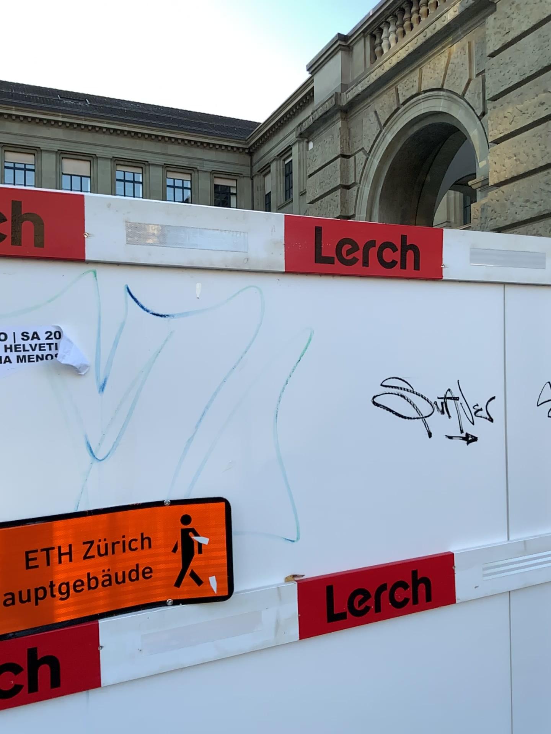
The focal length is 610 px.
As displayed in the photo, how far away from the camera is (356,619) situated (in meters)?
1.65

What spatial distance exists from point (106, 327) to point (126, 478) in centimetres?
36

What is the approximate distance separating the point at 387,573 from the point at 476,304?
0.84 metres

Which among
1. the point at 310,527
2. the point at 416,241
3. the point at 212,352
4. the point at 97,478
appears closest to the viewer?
the point at 97,478

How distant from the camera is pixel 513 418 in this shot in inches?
75.7

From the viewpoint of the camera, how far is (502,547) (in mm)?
1873

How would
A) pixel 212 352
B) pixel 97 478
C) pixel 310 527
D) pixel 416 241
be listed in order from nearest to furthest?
1. pixel 97 478
2. pixel 212 352
3. pixel 310 527
4. pixel 416 241

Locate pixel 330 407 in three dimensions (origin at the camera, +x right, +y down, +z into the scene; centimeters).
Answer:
(15, 13, 166)

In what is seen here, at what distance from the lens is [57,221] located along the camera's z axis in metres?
1.35

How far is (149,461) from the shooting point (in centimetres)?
145

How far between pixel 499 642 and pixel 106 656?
120 cm

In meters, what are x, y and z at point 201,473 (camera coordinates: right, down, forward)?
(-0.18, 0.28, 1.48)

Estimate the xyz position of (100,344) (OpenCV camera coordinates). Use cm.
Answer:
(-40, -3, 141)

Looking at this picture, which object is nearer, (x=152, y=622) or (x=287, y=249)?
(x=152, y=622)

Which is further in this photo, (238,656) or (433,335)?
(433,335)

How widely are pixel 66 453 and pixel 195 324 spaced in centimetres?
42

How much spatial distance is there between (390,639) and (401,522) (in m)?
0.32

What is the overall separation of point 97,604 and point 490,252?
1.46m

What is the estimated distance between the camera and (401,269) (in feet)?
5.70

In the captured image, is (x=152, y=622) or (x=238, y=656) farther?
(x=238, y=656)

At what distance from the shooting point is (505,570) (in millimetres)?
1875

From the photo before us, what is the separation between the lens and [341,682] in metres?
1.64

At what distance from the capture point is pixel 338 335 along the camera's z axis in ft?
5.49
